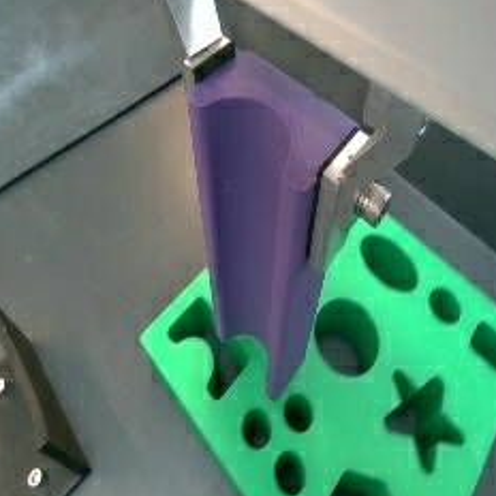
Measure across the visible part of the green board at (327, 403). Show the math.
Actual size ~ 24.2 cm
Opposite edges: (226, 471), (486, 298)
Apparent size = sqrt((486 - 226)**2 + (471 - 298)**2) = 312 px
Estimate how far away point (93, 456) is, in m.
0.27
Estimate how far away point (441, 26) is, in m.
0.07
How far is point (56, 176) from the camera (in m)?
0.41
